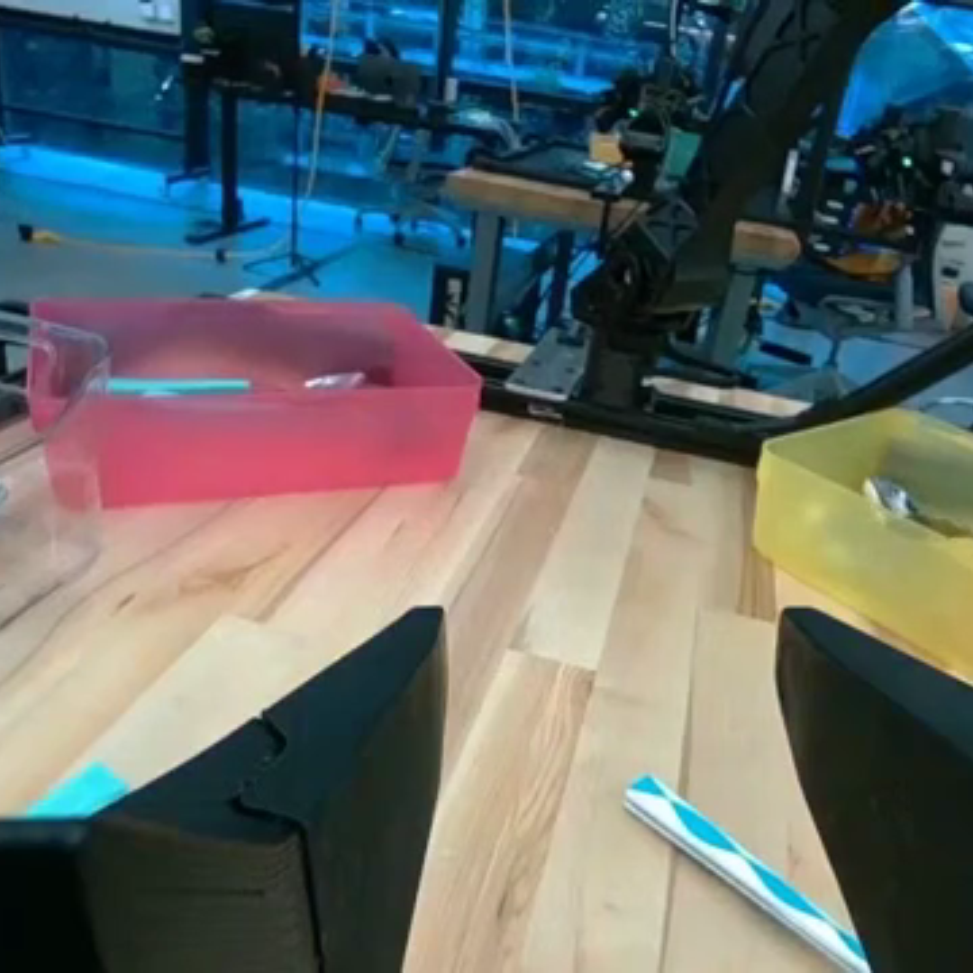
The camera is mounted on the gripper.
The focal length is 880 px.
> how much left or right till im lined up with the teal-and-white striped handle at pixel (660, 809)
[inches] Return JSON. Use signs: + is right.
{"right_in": 1.5}
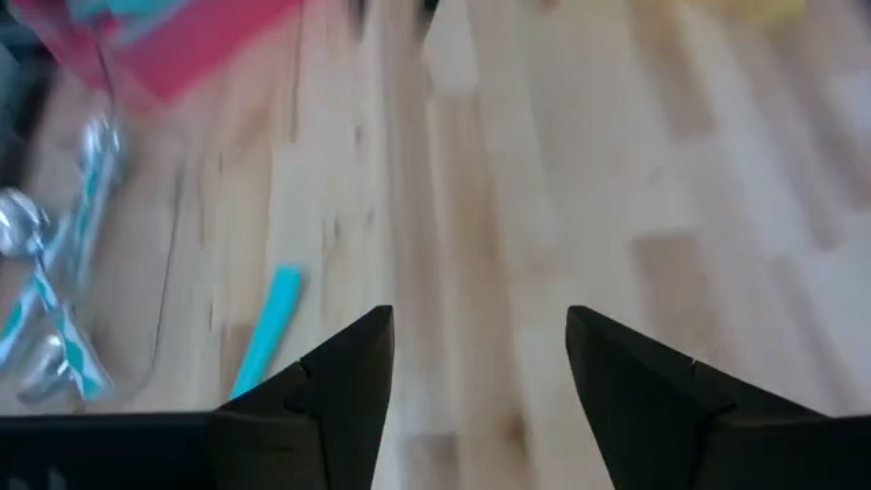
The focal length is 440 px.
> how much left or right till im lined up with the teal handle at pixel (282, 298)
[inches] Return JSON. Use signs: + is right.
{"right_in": -4.7}
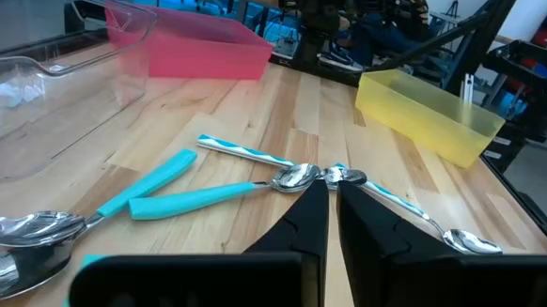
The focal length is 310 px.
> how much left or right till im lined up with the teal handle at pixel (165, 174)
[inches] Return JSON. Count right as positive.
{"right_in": -5.4}
